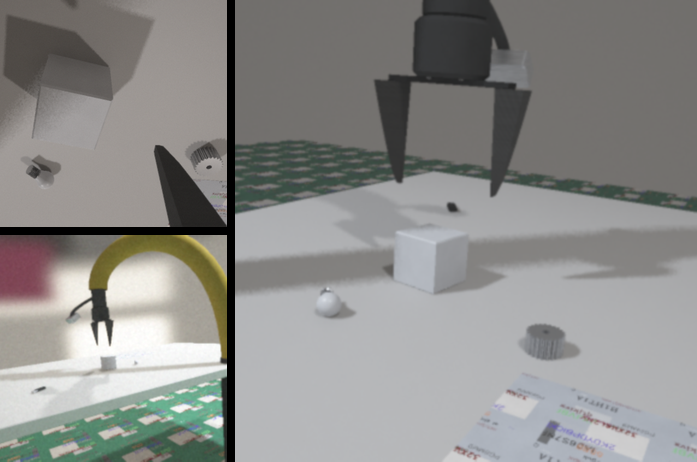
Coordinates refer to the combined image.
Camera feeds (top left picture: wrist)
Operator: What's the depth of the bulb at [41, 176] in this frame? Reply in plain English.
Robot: About 29.0 cm.
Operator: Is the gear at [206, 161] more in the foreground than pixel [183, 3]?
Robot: no
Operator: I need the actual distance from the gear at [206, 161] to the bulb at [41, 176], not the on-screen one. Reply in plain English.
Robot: Roughly 18.4 cm.
